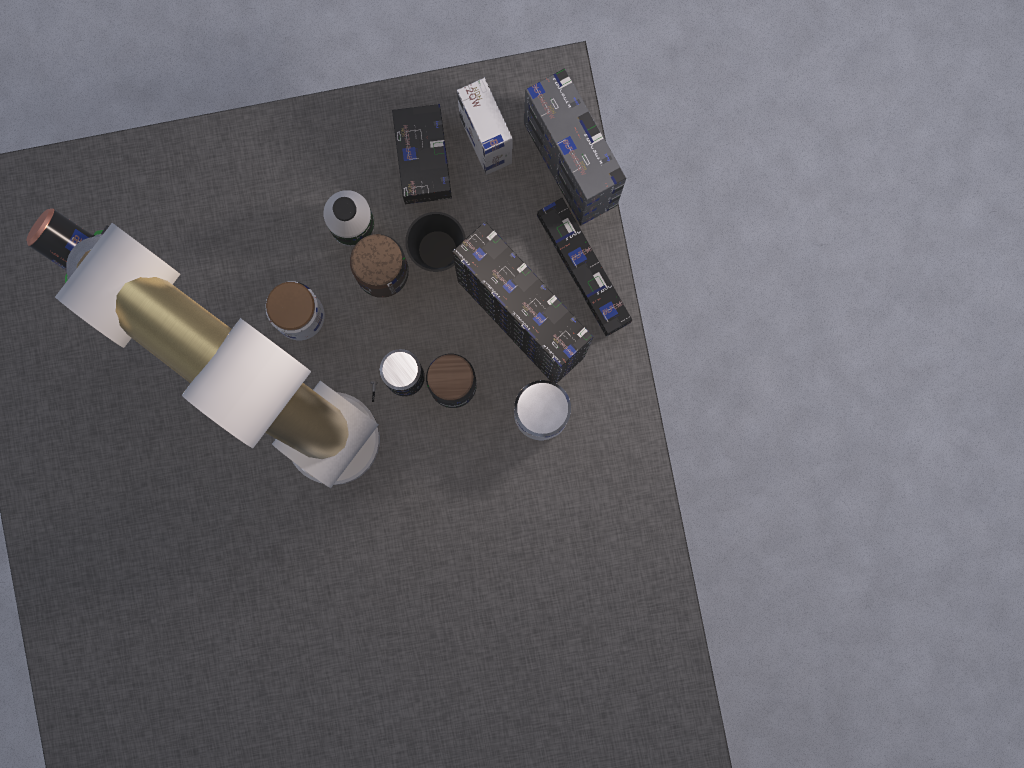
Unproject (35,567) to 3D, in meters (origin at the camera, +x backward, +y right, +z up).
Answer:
(-2.812, -0.638, -0.246)

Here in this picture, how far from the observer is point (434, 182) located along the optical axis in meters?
2.782

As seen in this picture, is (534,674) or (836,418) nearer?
(534,674)

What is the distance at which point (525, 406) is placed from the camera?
8.920 feet

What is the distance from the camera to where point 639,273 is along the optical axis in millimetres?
3597

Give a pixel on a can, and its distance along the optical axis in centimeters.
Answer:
(542, 410), 271.8 centimeters

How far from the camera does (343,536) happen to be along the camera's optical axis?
2816 millimetres

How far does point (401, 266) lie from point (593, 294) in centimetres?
26.5

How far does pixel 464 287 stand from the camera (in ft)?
9.246

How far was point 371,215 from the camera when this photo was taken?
2777 millimetres

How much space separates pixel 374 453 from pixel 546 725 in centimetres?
42.9

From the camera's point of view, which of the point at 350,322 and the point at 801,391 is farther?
the point at 801,391

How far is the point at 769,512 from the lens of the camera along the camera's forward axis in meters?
3.569

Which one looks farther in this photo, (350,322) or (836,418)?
(836,418)

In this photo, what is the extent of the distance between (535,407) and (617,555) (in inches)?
9.76

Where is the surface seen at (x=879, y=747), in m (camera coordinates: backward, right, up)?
(-3.541, 0.620, -0.613)

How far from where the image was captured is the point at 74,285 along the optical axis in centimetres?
226.4

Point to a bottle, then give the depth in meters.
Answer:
[348, 217], 2.703 meters

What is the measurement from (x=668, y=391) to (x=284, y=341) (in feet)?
3.104
